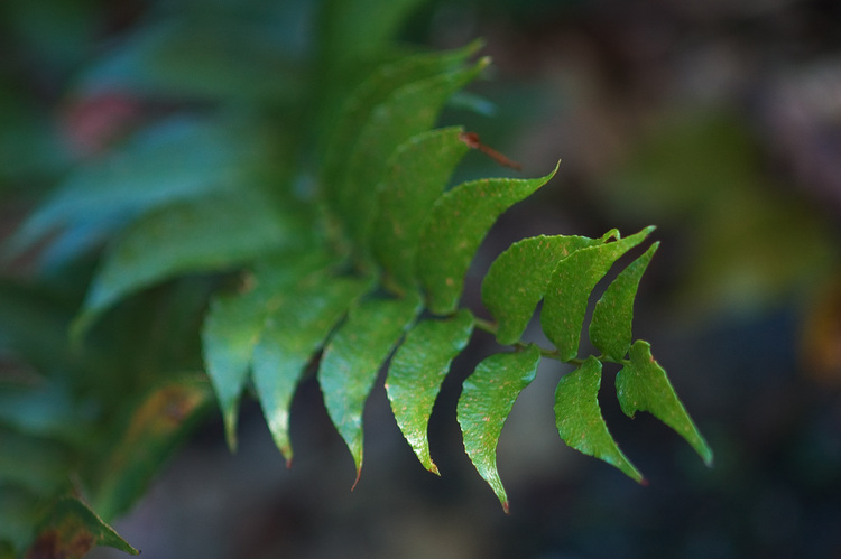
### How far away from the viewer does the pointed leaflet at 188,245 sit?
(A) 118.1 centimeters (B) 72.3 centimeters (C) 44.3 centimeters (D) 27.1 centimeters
D

